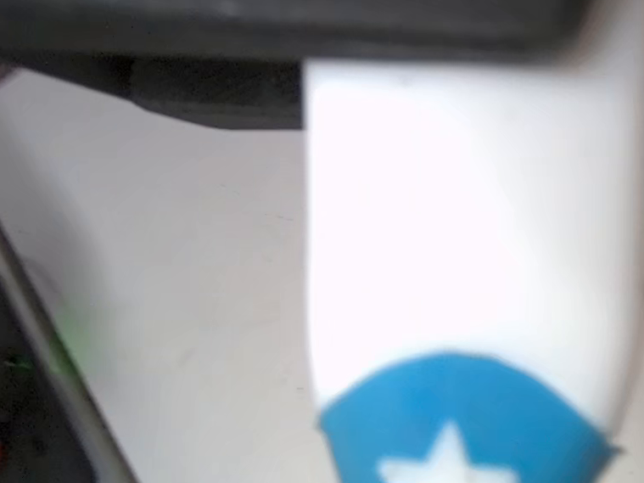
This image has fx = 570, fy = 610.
With the spot at pixel <496, 320> set to zero depth, the spot at pixel <170, 273> sits at 38.7 cm.
For the spot at pixel <411, 252> versus the spot at pixel <29, 379>, the deeper object is the spot at pixel <29, 379>.
The range from the camera to the spot at pixel <238, 336> is 39.3 cm.
